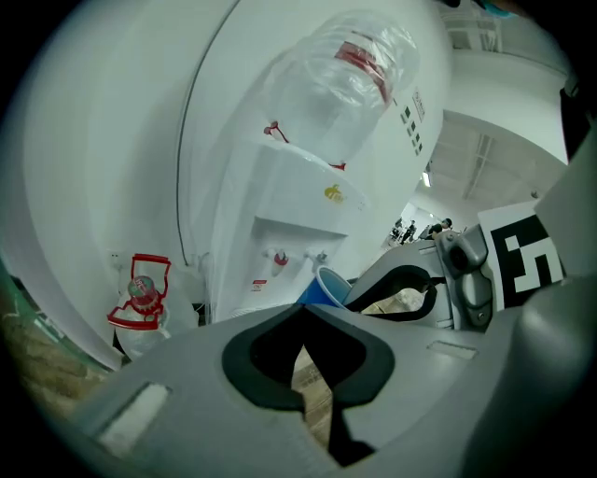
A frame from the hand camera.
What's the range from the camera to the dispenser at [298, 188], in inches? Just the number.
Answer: 7.8
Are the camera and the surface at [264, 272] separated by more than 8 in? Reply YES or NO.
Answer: YES
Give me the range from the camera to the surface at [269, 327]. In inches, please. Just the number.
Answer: 2.8
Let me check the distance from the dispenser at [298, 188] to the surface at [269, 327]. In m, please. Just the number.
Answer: 0.177
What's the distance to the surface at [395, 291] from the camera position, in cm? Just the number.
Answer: 13.2
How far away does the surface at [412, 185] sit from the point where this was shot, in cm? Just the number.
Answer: 104.2
